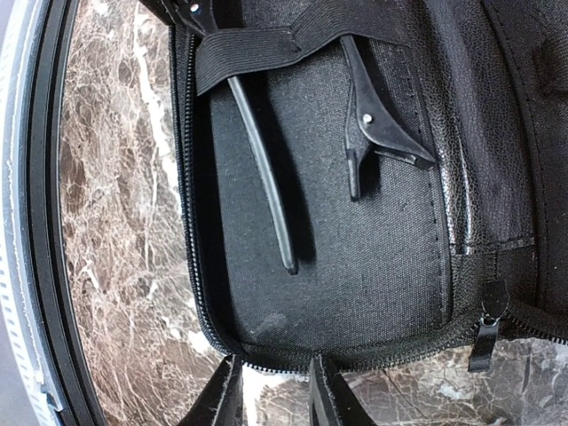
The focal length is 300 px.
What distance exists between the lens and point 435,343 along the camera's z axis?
0.080 metres

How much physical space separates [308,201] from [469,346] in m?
0.079

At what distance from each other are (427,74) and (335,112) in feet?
0.104

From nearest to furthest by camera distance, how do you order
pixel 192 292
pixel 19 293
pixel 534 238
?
pixel 534 238
pixel 192 292
pixel 19 293

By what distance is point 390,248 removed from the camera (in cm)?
8.6

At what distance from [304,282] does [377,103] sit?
59 millimetres

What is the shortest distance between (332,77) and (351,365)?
91 mm

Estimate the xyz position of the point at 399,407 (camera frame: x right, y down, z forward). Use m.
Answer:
(0.048, 0.076, 0.095)

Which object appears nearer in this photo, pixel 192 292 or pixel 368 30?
pixel 368 30

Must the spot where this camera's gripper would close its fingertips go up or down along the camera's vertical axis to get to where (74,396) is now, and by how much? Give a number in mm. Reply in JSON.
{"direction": "down", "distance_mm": 80}

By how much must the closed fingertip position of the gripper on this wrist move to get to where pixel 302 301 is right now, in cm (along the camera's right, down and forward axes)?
(0.8, -2.3, 0.3)

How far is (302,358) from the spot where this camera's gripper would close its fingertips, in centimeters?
0.9

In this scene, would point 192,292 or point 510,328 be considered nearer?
point 510,328

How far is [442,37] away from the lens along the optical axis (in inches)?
2.96

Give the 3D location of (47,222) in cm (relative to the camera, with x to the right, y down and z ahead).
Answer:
(-13.9, 0.5, 15.0)

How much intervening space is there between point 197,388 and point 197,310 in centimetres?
4.8

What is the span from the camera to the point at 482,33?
7.1 cm

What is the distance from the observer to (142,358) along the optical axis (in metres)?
0.131

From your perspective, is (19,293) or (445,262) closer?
(445,262)

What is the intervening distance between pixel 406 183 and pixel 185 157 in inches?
2.92

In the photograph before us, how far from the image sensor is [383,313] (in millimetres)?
88

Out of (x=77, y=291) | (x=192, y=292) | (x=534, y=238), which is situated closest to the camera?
(x=534, y=238)

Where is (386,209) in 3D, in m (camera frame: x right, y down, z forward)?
(0.033, -0.001, 0.086)

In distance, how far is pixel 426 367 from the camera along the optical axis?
92 mm

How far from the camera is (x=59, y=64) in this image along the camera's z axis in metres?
0.143

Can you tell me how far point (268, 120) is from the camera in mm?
96

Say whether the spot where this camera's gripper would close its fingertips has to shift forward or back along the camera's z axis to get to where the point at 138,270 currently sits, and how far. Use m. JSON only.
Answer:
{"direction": "forward", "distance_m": 0.033}
